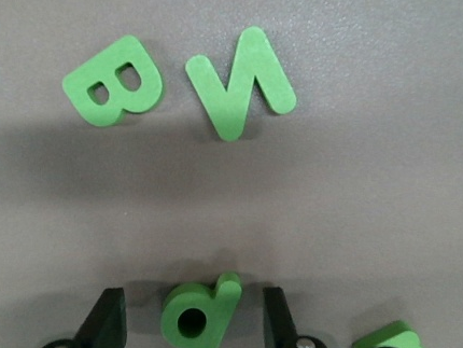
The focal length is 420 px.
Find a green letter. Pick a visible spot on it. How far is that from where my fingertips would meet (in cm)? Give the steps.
Where the fingertips would meet: at (193, 306), depth ≈ 16.4 cm
Green letter: at (255, 61), depth ≈ 14.0 cm
Forward = object depth − fingertip depth = 14.0 − 16.4 = -2.4 cm
Right of the fingertips ≈ 2.2 cm
Down from the fingertips ≈ -9.1 cm
Straight-line distance = √(forward² + right² + down²) = √((-2.4)² + 2.2² + (-9.1)²) = 9.7 cm
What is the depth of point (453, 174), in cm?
15.2
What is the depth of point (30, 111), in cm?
14.9
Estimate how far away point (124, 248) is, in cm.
15.6
